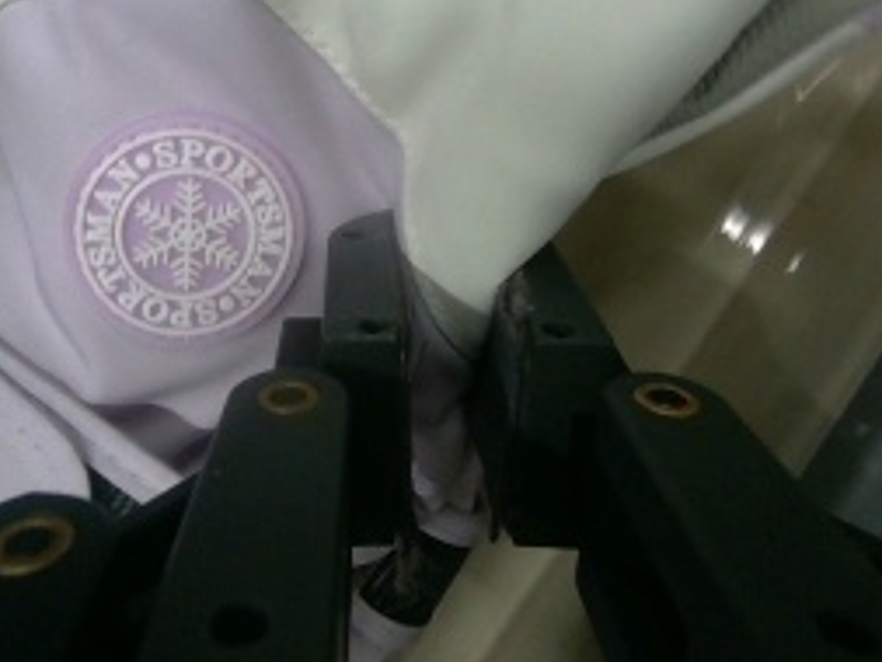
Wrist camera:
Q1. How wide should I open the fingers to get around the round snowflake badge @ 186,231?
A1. 0.9 in

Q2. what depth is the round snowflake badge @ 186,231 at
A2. 3.2 in

